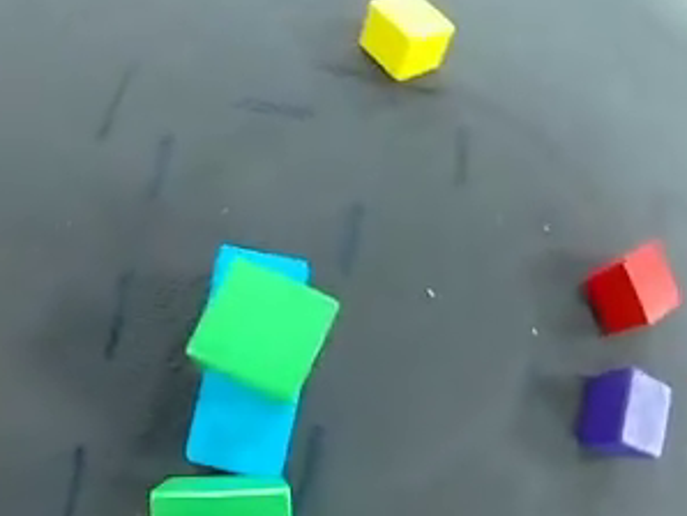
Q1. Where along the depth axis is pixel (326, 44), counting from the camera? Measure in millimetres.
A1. 235

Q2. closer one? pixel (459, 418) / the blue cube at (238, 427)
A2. blue cube at (238, 427)

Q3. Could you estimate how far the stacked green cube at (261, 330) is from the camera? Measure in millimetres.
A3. 119

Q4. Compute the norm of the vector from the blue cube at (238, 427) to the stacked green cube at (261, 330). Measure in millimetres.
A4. 38

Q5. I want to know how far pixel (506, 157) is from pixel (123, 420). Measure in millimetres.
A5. 208

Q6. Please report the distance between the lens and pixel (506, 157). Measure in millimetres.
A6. 229

